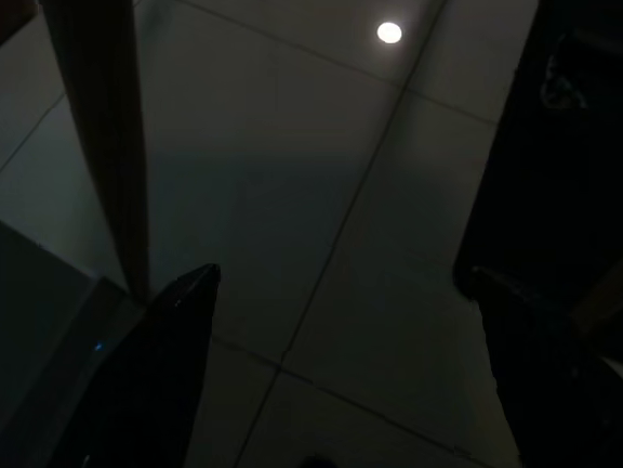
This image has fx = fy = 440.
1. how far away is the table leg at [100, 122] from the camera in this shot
30.6 centimetres
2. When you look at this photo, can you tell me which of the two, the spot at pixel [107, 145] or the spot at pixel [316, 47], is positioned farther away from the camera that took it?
the spot at pixel [316, 47]
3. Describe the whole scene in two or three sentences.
The view looks down at a dimly lit tiled floor with dark lines between the tiles and a bright spot of light reflected on it. A brown post stands at the left, and a large black shape fills much of the right side. Two dark gripper fingers reach in from the lower left and lower right, with nothing visible held between them.
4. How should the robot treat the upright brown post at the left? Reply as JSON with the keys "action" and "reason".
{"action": "steer around it without pushing or pulling", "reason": "it looks like a furniture leg that may be holding something up"}
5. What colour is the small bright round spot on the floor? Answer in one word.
White
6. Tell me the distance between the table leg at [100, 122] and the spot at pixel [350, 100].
63.5 centimetres
